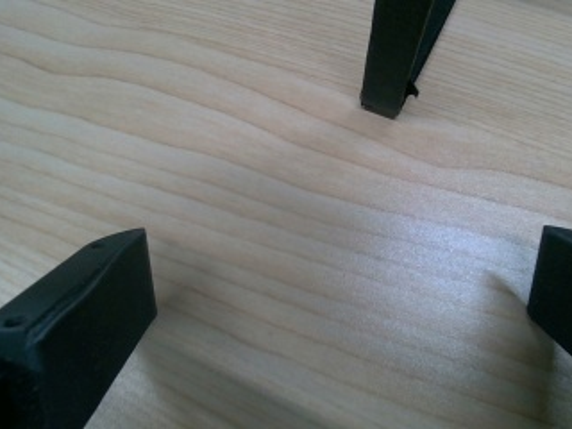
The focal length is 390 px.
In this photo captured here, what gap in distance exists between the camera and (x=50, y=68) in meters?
0.156

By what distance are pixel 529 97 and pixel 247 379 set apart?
0.455 ft

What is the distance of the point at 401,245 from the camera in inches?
4.58

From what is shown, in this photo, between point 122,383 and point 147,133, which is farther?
point 147,133

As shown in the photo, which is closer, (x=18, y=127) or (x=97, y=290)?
(x=97, y=290)

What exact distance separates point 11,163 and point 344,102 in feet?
0.388

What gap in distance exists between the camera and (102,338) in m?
0.068

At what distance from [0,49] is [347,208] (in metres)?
0.155

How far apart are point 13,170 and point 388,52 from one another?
0.129 meters

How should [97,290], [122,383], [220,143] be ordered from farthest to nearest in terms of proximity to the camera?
[220,143]
[122,383]
[97,290]

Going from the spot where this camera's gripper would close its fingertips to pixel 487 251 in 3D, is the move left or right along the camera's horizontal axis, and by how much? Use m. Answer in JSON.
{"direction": "right", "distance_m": 0.047}

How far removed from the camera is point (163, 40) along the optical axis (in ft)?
0.528

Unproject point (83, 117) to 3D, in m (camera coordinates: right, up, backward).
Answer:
(-0.074, 0.036, -0.145)

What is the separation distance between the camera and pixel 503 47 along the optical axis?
0.152 m

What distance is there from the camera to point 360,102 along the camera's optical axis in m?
0.142

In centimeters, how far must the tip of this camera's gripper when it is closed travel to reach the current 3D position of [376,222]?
1.7

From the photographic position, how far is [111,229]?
0.408 ft

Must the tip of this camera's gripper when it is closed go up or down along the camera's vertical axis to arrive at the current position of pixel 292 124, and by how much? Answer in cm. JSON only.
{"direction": "up", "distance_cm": 3.9}

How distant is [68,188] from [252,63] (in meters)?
0.081

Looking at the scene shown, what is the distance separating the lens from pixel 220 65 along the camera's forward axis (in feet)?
0.503

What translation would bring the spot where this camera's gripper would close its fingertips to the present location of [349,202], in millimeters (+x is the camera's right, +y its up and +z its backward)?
(6, 10, -12)

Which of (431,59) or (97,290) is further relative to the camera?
(431,59)

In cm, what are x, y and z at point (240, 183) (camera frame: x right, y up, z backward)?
(-1.5, 1.0, -12.9)

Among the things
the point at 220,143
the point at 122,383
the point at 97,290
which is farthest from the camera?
the point at 220,143

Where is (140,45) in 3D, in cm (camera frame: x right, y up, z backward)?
(-5.9, 6.9, -16.0)

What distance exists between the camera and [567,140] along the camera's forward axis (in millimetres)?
131

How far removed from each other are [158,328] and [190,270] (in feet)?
0.059
